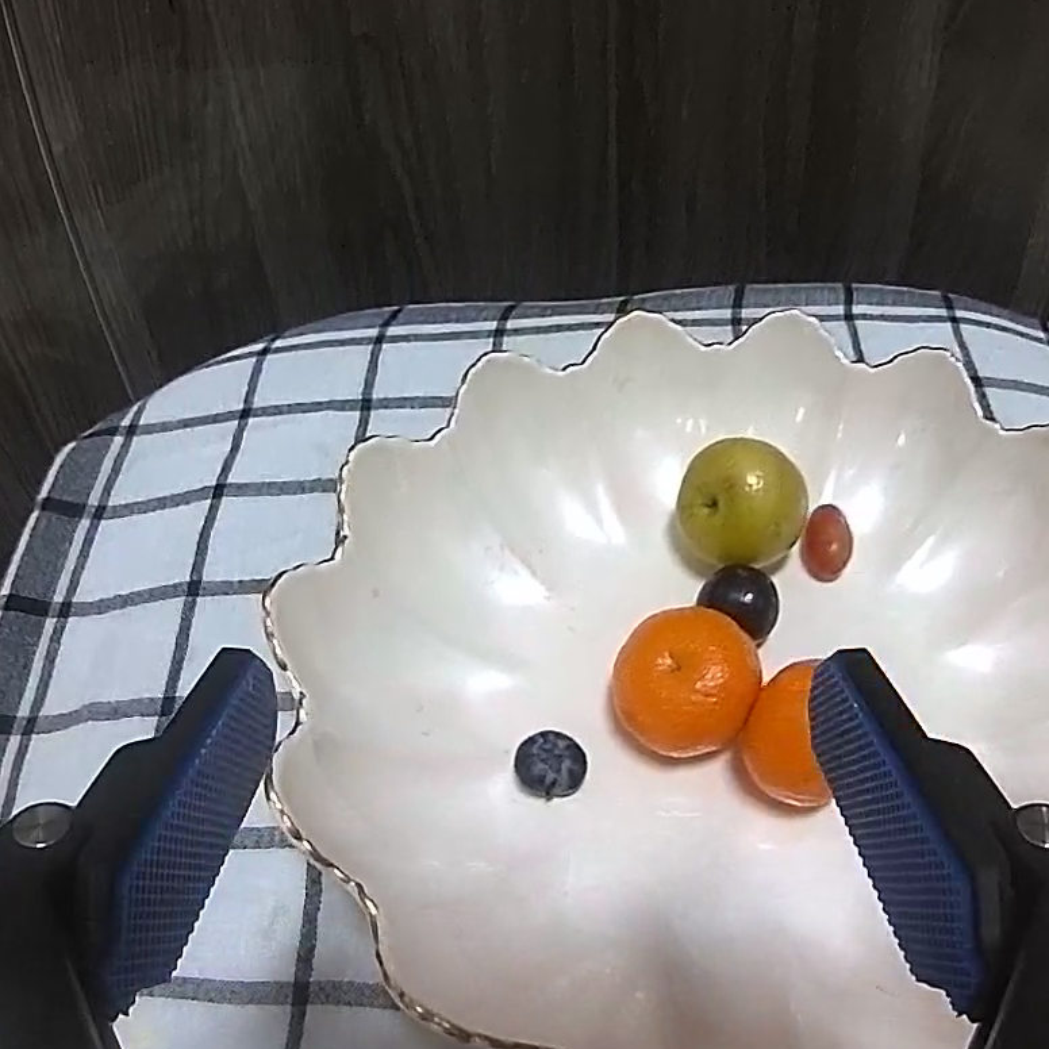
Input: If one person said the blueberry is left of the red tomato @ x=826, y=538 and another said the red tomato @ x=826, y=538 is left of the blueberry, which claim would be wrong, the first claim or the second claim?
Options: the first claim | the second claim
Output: the second claim
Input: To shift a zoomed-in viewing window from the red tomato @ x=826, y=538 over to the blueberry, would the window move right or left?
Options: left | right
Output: left
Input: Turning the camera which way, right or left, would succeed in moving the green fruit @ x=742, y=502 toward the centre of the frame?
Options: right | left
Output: right
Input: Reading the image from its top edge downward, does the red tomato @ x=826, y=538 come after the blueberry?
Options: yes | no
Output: no
